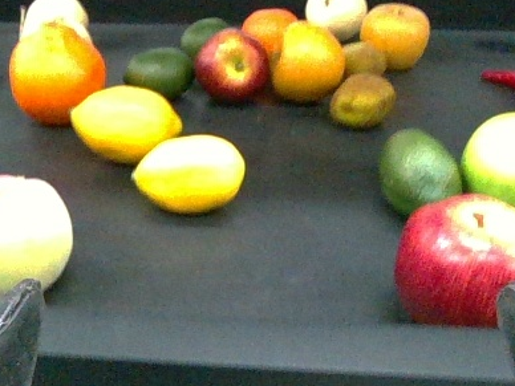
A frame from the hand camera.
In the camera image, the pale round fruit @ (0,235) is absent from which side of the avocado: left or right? right
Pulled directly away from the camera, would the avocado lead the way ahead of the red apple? yes
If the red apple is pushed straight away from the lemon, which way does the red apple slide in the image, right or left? right
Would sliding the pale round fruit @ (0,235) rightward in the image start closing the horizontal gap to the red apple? yes
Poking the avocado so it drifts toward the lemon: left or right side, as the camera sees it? right
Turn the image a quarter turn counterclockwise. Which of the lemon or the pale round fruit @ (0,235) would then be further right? the pale round fruit
